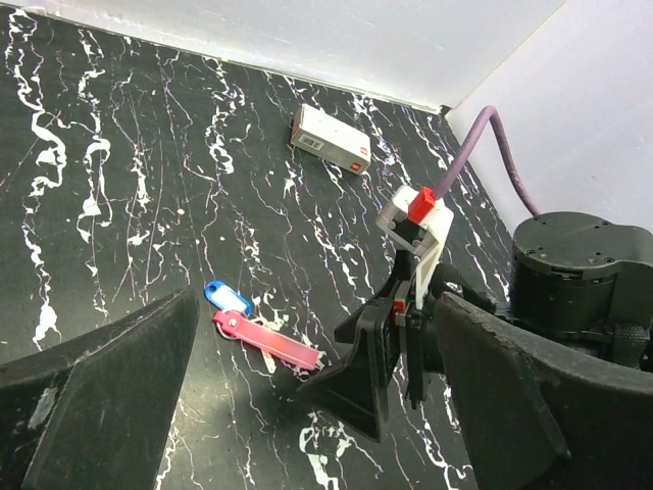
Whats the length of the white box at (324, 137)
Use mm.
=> 117mm.
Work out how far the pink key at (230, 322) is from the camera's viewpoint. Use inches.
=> 14.4in.
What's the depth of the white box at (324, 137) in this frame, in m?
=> 0.535m.
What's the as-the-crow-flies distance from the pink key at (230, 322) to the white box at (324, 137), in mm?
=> 288mm.
